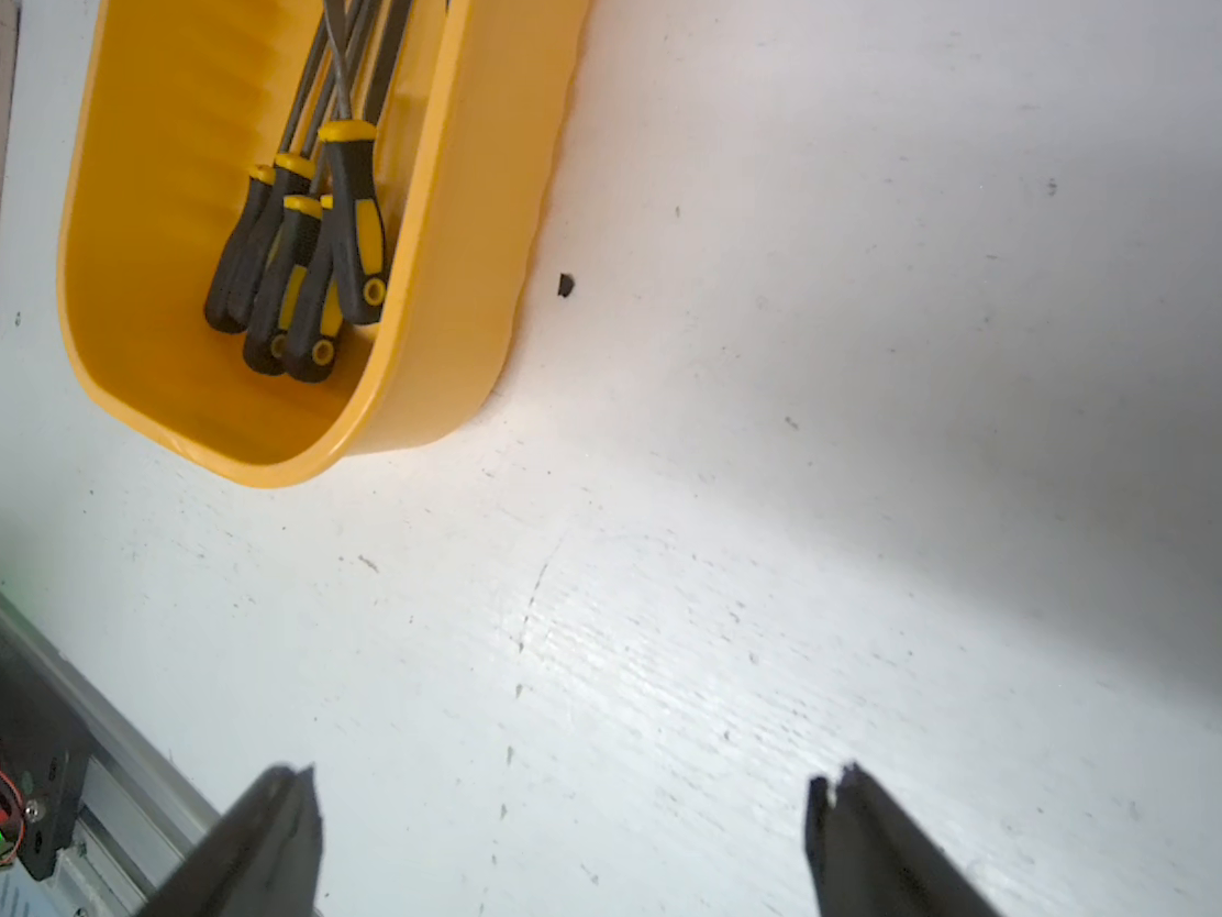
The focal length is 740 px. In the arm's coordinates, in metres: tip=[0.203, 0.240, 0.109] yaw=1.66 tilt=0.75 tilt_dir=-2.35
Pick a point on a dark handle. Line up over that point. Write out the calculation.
Dark handle: at (350, 137)
Spot straight below the gripper: (767, 641)
Gap right in the image ≈ -0.125 m
Gap up in the image ≈ 0.139 m
Image right, in the arm's axes = (cos(yaw), sin(yaw)) = (cos(1.66), sin(1.66)) = (-0.089, 0.996)
Image up, in the arm's axes = (-sin(yaw), cos(yaw)) = (-0.996, -0.089)
Move = gap right × image right + gap up × image up = -0.125 × (-0.089, 0.996) + 0.139 × (-0.996, -0.089) = (-0.127, -0.137) m
Target = tip + move = (0.203, 0.240) + (-0.127, -0.137) = (0.076, 0.103) m
Distance to move = √((-0.127)² + (-0.137)²) = 0.187 m
Already lined up (within 0.02 m)? 0.187 ≥ 0.02, so no
